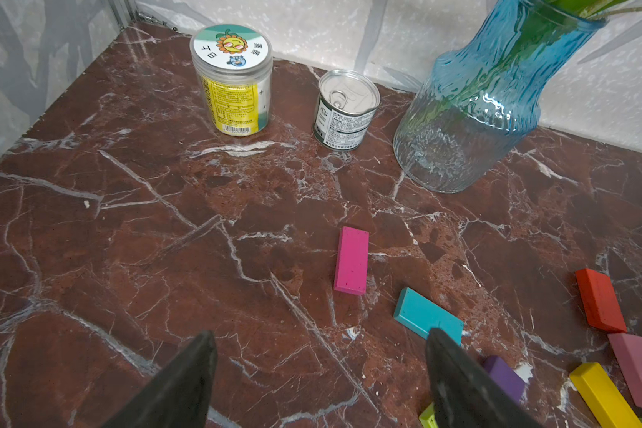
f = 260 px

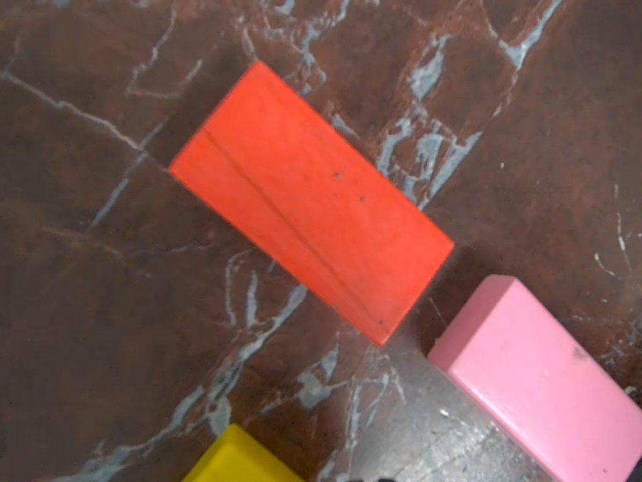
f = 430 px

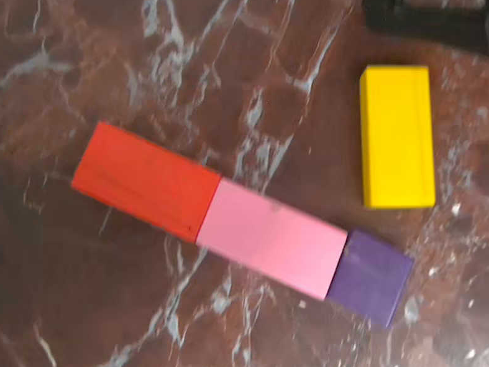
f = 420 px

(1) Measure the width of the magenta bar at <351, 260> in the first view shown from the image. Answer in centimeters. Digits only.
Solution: 3
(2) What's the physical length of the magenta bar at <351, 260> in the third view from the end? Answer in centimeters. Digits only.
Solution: 6
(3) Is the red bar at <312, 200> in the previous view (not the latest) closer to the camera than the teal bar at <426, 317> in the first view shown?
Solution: Yes
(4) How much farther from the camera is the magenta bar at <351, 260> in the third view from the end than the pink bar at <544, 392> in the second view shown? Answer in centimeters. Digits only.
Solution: 15
